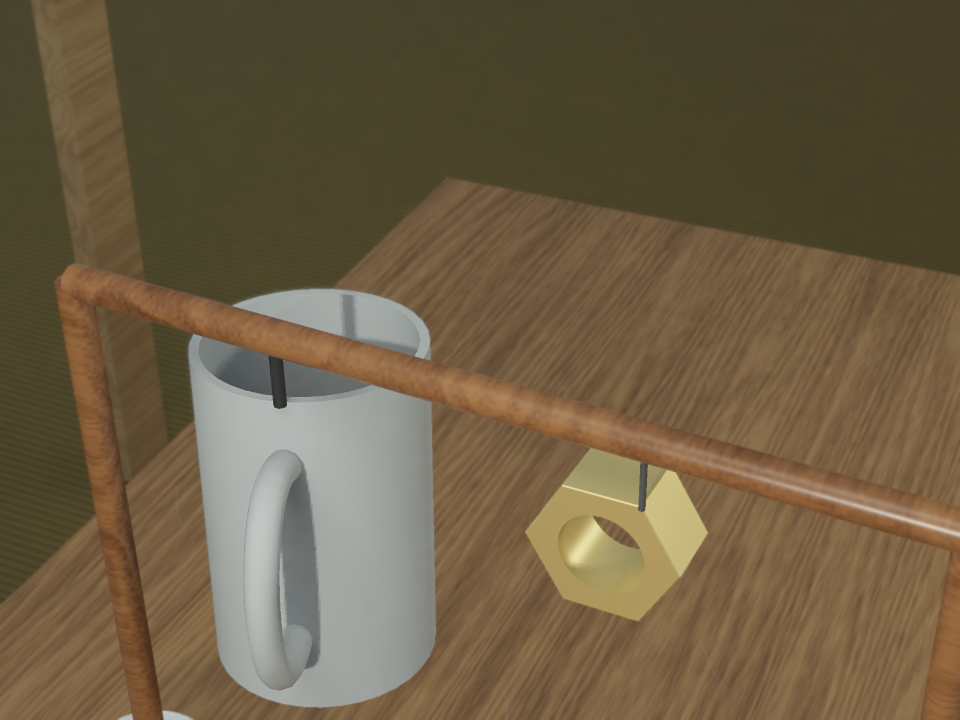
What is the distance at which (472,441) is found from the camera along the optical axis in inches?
45.19

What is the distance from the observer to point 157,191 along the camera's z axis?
284.7 cm

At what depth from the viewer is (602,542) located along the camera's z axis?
0.450 meters

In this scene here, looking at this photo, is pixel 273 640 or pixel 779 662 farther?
pixel 779 662

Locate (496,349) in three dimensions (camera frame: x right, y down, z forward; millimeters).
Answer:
(13, -8, 1249)

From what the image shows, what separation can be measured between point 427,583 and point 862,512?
0.180 m

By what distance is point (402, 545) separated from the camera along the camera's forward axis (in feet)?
1.634

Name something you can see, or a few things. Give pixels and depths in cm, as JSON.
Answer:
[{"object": "nut", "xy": [604, 560], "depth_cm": 44.6}]

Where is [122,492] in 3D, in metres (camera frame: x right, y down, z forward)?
(-0.113, 0.042, 0.515)

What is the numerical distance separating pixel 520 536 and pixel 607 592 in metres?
0.625

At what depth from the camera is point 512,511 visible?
1.080 metres

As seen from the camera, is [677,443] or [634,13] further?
[634,13]

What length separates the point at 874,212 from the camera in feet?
8.999

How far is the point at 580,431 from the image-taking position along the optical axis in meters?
0.406

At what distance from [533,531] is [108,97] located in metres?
1.575

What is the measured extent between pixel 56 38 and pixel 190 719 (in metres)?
1.210

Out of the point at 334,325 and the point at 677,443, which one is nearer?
the point at 677,443

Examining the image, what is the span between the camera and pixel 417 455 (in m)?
0.491
